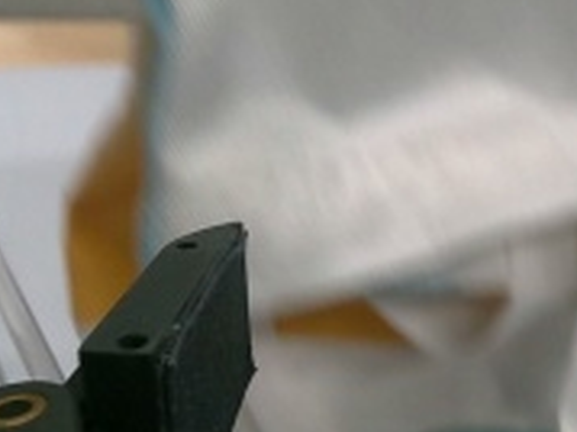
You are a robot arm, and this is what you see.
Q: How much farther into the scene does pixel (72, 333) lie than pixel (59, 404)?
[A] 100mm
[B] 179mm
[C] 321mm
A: B
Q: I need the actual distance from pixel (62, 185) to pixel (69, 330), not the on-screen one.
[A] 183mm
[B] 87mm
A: B
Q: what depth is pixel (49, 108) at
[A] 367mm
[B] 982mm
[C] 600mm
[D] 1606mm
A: A
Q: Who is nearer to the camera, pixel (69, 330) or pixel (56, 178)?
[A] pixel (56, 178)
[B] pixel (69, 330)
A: B
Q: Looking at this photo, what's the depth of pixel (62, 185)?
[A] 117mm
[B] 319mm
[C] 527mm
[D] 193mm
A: B
